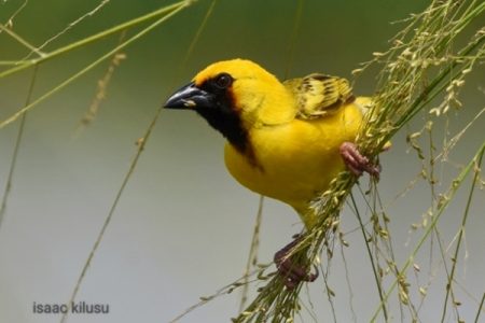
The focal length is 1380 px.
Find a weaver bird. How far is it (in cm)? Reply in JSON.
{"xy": [279, 135], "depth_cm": 42.0}
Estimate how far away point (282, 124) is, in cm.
42.4
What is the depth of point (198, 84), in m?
0.428
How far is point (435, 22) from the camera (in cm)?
30.2
